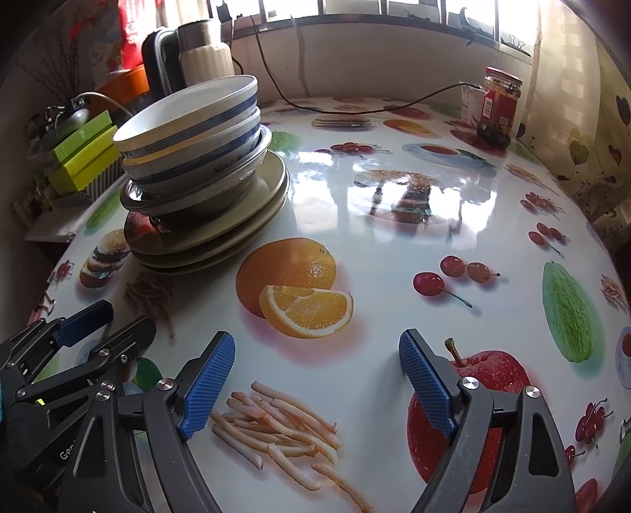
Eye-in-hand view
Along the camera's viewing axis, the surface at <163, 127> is 9.3 centimetres out.
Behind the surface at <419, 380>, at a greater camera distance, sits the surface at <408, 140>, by 19.3 centimetres.
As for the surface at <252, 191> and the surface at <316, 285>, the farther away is the surface at <252, 191>.
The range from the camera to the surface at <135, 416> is 5.3 centimetres.
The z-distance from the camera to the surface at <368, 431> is 9.4 centimetres.
